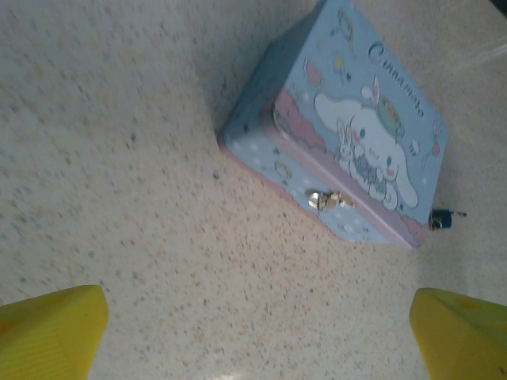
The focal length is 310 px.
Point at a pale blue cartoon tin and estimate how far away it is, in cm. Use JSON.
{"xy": [329, 120], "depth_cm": 20.0}
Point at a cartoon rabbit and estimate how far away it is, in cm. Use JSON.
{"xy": [377, 166], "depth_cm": 22.5}
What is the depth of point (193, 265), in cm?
21.9
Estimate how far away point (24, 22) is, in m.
0.18
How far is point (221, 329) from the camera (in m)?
0.23
